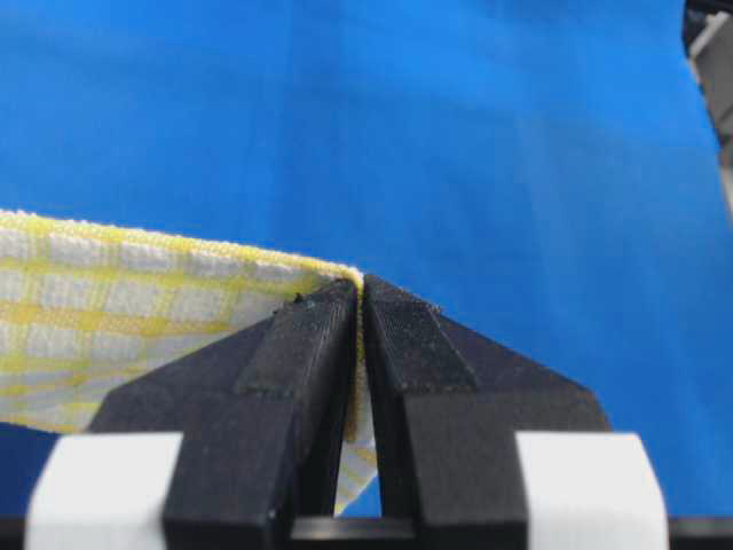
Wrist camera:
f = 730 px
Input: How do the point at 428,125 and the point at 491,465 compare, which is closer to the camera? Format: JSON
Output: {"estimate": "point at 491,465"}
Input: How far is the point at 142,461 from the point at 727,268 (centimeters)? Format: JSON
Output: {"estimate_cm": 35.5}
Input: How much deeper does the point at 525,140 sit in the image than the point at 578,364 (centimeters)? Format: JSON
Output: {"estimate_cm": 6.9}
Input: Tell me whether the point at 556,80 is closer to the camera than the point at 142,461. Format: JSON
Output: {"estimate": false}
Input: Is the point at 727,268 more distant from the camera than 14cm? Format: JSON
Output: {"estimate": true}
Input: Checking: how far is the point at 491,465 from the point at 578,364 (centimeters)? Format: JSON
Output: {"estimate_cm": 24.6}
Input: How much distance lies between the point at 428,125 and the point at 556,80, point to point (centimeters)? Format: JSON
Output: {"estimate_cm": 9.5}
